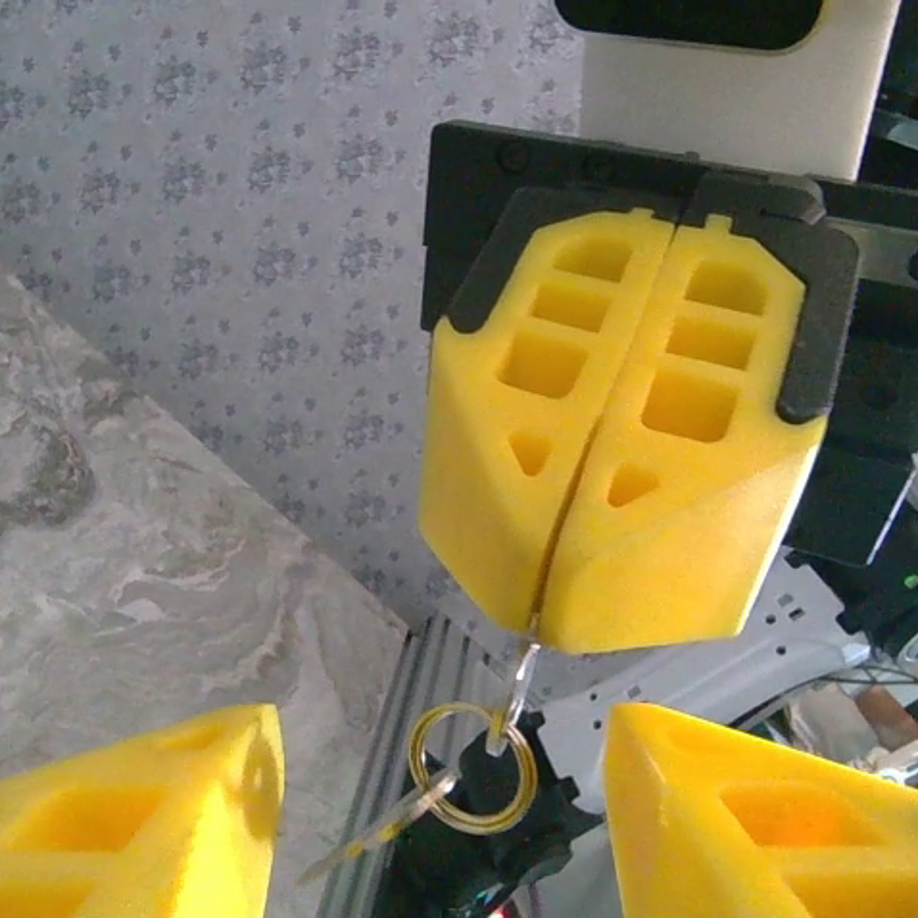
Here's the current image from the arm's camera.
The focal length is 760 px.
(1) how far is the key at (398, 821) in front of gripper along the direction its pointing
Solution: Something like 9.9 inches.
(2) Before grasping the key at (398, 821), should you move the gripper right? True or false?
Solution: false
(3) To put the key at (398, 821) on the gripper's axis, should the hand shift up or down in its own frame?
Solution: It's down in the gripper's frame.
